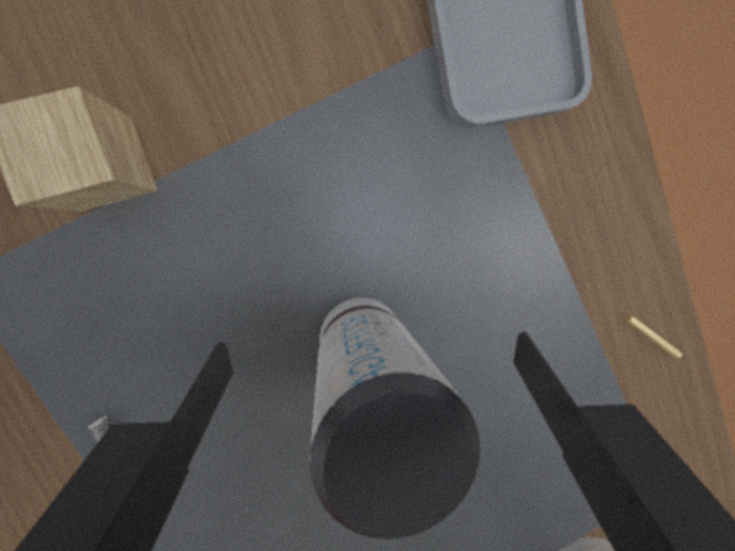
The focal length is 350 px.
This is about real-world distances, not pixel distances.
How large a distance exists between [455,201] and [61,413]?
0.281 m

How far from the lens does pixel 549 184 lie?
24.2 centimetres

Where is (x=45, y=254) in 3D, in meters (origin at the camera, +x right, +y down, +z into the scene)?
(-0.189, -0.014, 0.212)

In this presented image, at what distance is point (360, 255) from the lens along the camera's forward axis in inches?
9.12

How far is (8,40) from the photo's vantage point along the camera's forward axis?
19.8cm

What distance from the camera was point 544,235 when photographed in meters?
0.243

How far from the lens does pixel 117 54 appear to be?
0.670ft

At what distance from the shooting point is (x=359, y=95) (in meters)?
0.219

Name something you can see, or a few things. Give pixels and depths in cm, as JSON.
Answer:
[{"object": "tray", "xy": [505, 13], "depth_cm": 21.9}, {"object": "can", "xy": [387, 427], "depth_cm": 10.4}, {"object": "block", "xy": [67, 150], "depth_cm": 16.6}]

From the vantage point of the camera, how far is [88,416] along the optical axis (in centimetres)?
22.6

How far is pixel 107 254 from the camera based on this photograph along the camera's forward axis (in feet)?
0.707

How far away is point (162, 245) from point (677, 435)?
1.320ft

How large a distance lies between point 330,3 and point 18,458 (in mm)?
341

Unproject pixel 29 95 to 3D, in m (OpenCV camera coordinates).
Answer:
(-0.193, -0.105, 0.202)

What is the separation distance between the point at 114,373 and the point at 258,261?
112mm
